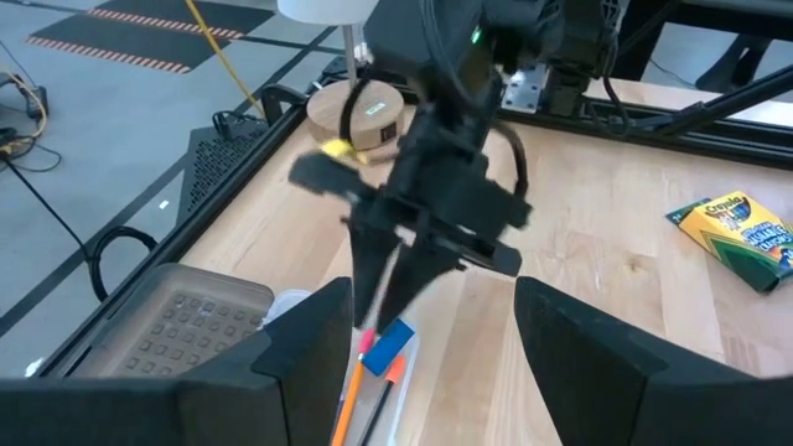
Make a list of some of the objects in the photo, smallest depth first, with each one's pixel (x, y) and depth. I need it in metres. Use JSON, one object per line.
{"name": "clear plastic tray", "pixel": [362, 402], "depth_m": 0.329}
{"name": "orange marker", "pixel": [397, 368], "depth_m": 0.342}
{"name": "orange marker", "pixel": [367, 341], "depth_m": 0.350}
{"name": "clear plastic tray", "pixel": [179, 317], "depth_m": 0.378}
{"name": "yellow crayon box", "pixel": [749, 239], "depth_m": 0.403}
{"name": "lamp with wooden base", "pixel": [377, 115], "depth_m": 0.555}
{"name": "black floor mat", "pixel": [86, 35], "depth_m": 2.908}

